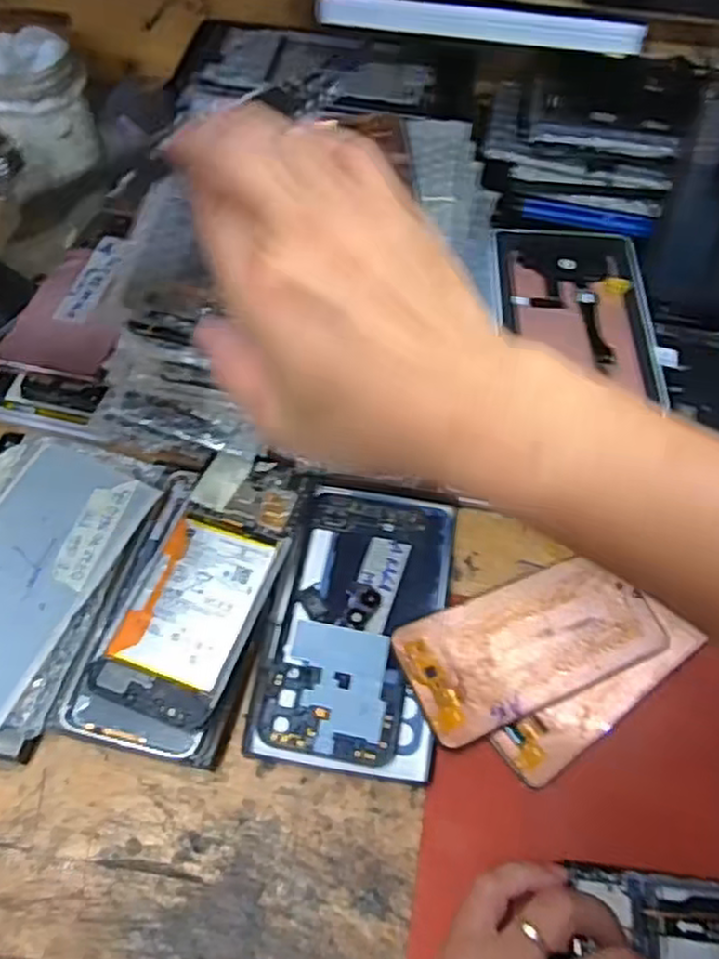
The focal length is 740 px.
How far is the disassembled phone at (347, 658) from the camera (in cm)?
43.9
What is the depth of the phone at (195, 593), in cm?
42.7
